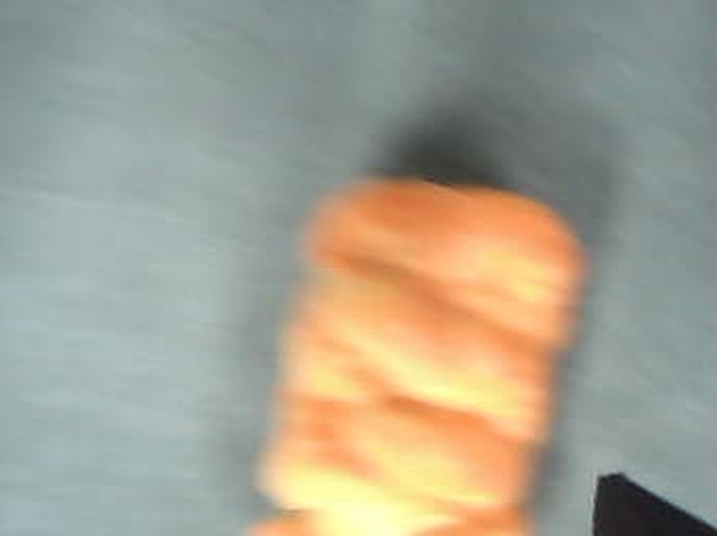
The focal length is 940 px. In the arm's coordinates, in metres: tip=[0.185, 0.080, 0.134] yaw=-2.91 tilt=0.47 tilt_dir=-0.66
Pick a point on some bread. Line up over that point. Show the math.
Bread: at (420, 430)
Spot straight below the gripper: (371, 415)
Offset right in the picture ≈ 0.011 m
Offset up in the picture ≈ -0.003 m
Picture right, in the arm's axes = (cos(yaw), sin(yaw)) = (cos(-2.91), sin(-2.91)) = (-0.973, -0.230)
Picture up, in the arm's axes = (-sin(yaw), cos(yaw)) = (0.230, -0.973)
Move = offset right × picture right + offset up × picture up = 0.011 × (-0.973, -0.230) + (-0.003) × (0.230, -0.973) = (-0.011, 0.000) m
Target = tip + move = (0.185, 0.080) + (-0.011, 0.000) = (0.174, 0.080) m
Length of the move = √((-0.011)² + 0.000²) = 0.011 m
Lined up to begin with (within 0.02 m)? 0.011 < 0.02, so yes
